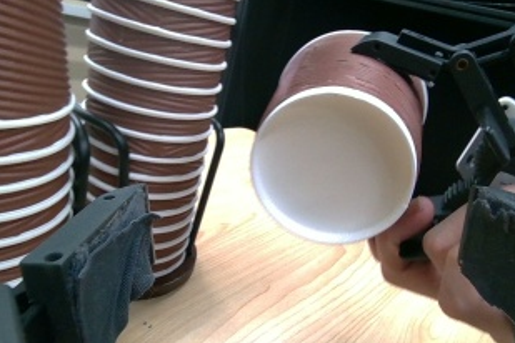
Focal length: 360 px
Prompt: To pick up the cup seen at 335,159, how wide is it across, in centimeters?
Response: 5.6cm

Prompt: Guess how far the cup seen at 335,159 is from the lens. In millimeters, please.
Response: 132mm

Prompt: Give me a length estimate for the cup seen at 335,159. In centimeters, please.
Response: 8.1cm

